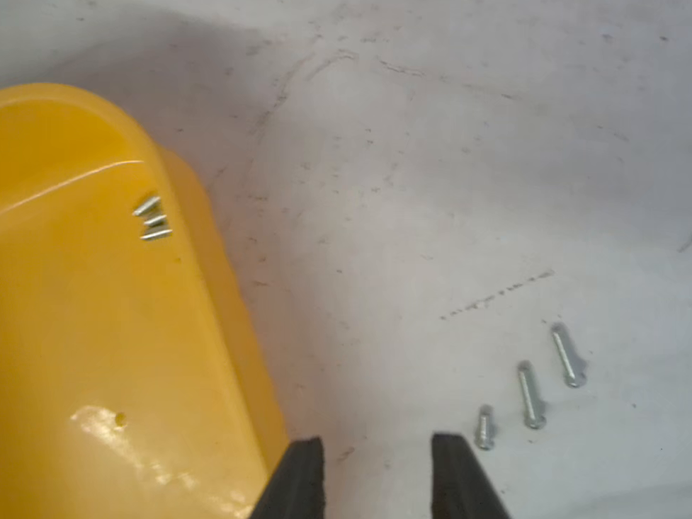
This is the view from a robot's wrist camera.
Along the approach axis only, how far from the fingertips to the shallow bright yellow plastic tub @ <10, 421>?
9.1 centimetres ahead.
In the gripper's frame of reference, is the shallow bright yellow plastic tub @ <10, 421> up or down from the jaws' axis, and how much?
It's 10.0 centimetres down.
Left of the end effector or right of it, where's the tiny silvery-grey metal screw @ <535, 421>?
Right, I think.
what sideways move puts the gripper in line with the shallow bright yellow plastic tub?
Probably 17.1 centimetres left.
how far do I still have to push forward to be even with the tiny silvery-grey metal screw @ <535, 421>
About 8.5 centimetres along the axis.
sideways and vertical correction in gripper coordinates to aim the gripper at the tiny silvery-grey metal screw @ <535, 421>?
You'd move 7.0 centimetres right and 9.0 centimetres down.
